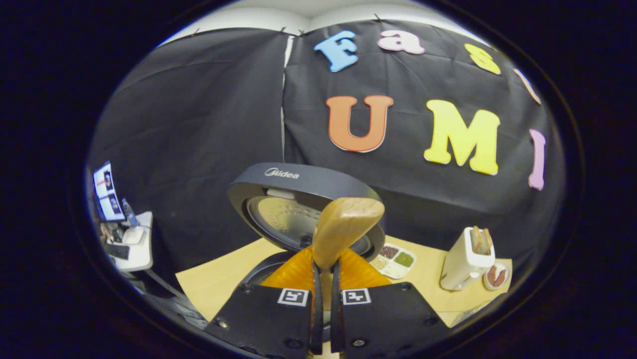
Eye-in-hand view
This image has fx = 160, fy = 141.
Comparing the point at (231,172) and the lid near (298,199), the smaller distance from the camera belongs to the lid near (298,199).
The lid near (298,199) and the point at (338,162) are 636 millimeters apart.
The camera sees the point at (383,179) at a depth of 686 millimeters.
Going straight from the point at (231,172) to the point at (383,179) covers 863 millimeters.
The distance between the lens and the point at (251,132) is 795 millimeters.
Along the camera's viewing axis, the point at (395,223) is 686 millimeters out.
The depth at the point at (198,155) is 735 millimeters.
Weighing the point at (445,176) against the point at (338,162) for camera distance, the nearer is the point at (445,176).
